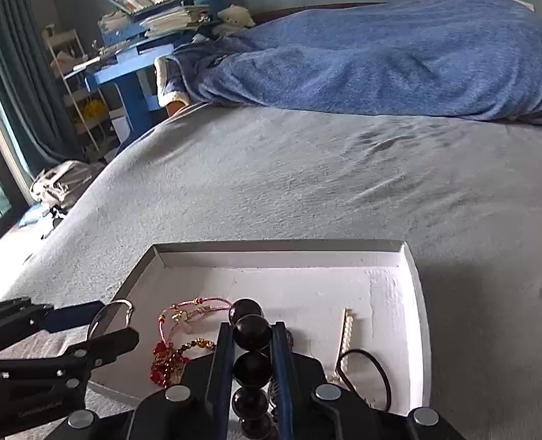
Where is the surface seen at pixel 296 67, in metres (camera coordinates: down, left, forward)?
(-0.476, -0.085, 0.902)

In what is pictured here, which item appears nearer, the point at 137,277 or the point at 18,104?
the point at 137,277

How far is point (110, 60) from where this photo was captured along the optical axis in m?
1.374

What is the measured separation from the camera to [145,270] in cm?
34.4

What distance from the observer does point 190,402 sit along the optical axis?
2.71 inches

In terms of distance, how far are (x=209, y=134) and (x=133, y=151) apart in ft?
0.664

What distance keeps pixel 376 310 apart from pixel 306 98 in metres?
0.763

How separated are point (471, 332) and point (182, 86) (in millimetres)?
1031

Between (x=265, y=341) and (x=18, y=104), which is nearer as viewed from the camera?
(x=265, y=341)

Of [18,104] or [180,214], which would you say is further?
[18,104]

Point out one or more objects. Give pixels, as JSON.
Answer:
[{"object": "glossy dark bead bracelet", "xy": [252, 367]}]

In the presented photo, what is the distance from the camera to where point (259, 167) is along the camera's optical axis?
1.896 ft

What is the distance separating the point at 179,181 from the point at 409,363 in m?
0.510

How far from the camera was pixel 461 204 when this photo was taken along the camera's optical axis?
1.293 feet

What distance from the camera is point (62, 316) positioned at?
0.623 feet

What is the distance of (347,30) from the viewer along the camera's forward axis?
924mm

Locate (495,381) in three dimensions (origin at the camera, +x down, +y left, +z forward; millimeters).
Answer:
(125, -191, 186)

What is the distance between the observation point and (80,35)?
163.6cm
